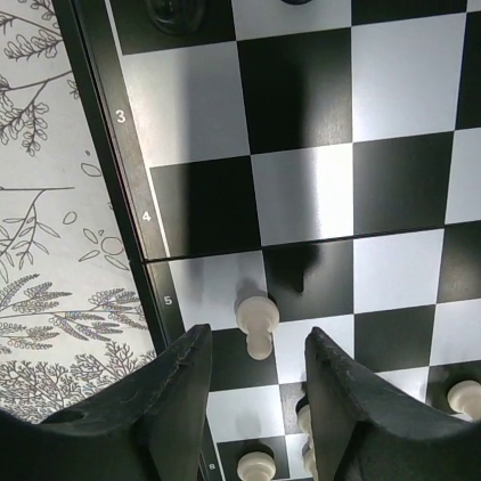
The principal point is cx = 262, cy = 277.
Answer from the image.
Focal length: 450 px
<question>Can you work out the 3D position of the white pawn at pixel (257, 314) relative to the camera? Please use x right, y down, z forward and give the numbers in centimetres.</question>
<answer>[-0.2, 1.3, 16.0]</answer>
